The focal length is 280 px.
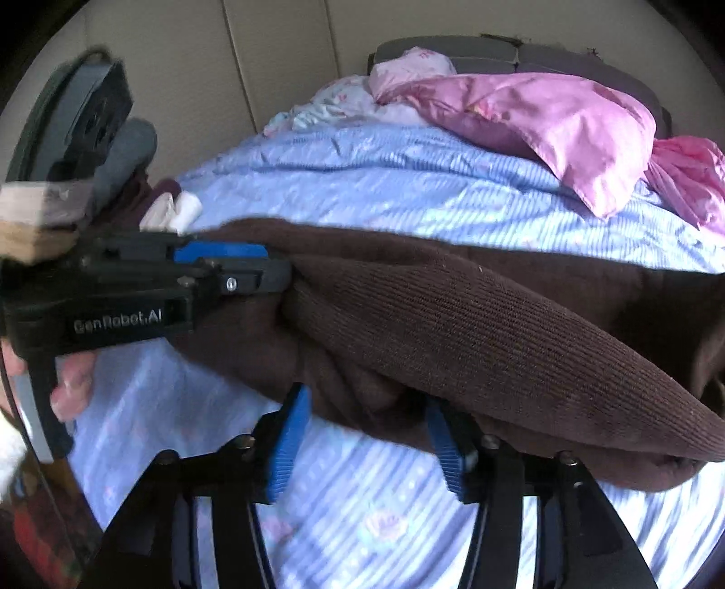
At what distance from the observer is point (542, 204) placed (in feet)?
0.861

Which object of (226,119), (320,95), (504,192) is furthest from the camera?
(226,119)

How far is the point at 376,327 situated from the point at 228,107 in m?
1.738

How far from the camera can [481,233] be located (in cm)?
24.2

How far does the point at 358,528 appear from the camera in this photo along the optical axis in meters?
0.121

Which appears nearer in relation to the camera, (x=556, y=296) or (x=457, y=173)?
(x=556, y=296)

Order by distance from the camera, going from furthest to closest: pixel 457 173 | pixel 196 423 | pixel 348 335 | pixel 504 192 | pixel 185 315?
pixel 457 173
pixel 504 192
pixel 196 423
pixel 348 335
pixel 185 315

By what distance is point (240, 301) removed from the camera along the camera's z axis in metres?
0.136

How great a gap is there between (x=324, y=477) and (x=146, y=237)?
174 mm

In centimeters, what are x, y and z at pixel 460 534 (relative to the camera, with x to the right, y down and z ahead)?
(5.0, 12.0, 10.8)

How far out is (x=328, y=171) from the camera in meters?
0.404

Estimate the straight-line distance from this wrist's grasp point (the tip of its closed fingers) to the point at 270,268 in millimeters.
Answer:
76

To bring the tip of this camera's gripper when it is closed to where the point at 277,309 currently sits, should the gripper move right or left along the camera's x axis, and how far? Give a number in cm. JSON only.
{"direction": "left", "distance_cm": 4.8}

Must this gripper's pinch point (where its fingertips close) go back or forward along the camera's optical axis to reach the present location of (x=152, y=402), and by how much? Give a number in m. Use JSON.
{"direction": "forward", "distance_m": 0.059}

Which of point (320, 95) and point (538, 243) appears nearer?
point (538, 243)

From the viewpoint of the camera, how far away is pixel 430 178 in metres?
0.314

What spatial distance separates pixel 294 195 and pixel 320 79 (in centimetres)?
196.6

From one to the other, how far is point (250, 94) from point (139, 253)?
1.750 m

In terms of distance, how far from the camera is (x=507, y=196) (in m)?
0.272

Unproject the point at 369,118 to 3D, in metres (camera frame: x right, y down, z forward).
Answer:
(0.007, -0.413, 0.494)

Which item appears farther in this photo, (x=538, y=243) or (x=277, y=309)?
(x=538, y=243)

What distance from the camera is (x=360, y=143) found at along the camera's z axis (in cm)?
41.0

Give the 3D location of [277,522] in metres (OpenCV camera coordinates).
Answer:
(-0.054, 0.126, 0.127)

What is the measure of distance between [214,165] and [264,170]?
0.260 m

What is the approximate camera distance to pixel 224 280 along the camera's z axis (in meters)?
0.108

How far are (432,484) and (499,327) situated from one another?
99 mm

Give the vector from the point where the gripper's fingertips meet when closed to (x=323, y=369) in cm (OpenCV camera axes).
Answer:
(-2.2, -0.8, 0.5)
